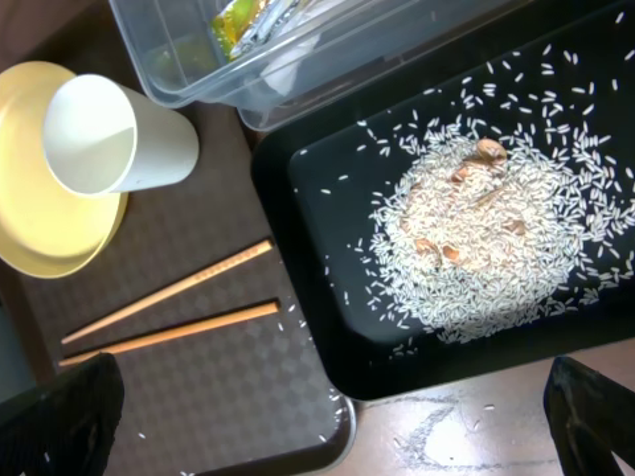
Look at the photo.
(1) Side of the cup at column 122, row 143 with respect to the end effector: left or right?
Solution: left
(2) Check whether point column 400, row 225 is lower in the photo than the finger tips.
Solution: no
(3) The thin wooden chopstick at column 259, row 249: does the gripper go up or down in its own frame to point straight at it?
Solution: down
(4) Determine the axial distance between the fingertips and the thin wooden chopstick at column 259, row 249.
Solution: 22.3 cm
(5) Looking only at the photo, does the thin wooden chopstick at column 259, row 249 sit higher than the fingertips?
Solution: yes
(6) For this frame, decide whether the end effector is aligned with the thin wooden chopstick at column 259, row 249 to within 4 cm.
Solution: no
